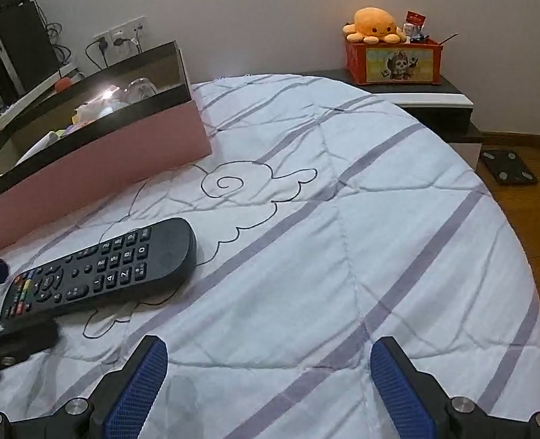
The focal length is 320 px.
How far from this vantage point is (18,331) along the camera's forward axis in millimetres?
111

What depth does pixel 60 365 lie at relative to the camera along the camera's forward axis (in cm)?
12.5

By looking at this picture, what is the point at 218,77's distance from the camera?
1.19 metres

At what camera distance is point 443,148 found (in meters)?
0.19

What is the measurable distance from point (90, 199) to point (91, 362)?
138mm

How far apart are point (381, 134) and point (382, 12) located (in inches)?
36.43

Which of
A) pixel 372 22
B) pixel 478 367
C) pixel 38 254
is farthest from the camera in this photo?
pixel 372 22

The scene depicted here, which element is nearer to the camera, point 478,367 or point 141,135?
point 478,367

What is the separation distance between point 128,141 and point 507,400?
0.25 m

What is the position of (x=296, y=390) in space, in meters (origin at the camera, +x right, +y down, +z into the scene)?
(0.010, 0.060, 0.103)

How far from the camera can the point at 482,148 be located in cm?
126.5

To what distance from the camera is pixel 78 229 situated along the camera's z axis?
0.20m

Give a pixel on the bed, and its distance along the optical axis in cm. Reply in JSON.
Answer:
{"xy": [352, 265], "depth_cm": 13.8}

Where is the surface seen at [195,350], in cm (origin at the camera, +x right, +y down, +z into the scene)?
(-3.1, 5.3, 12.2)

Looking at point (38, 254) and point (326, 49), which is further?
point (326, 49)

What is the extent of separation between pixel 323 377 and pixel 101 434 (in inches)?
3.06

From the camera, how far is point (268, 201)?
17.9cm

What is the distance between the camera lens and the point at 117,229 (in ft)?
0.63
